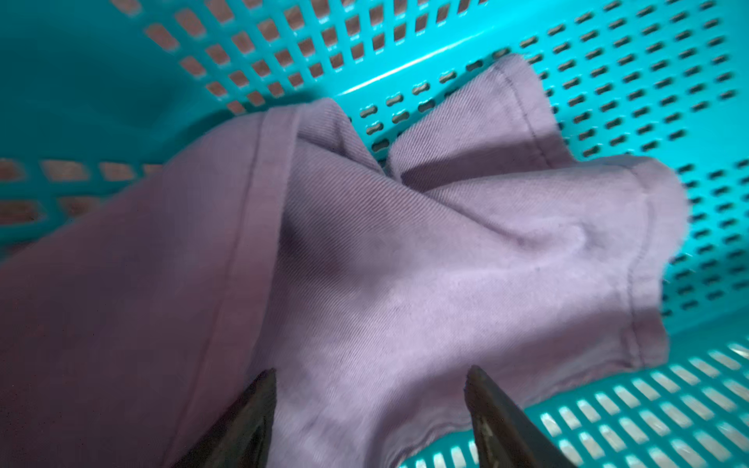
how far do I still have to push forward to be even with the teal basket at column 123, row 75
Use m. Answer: Approx. 0.049 m
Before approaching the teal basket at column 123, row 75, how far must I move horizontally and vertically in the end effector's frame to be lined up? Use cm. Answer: Left: 9.2 cm, then up: 9.3 cm
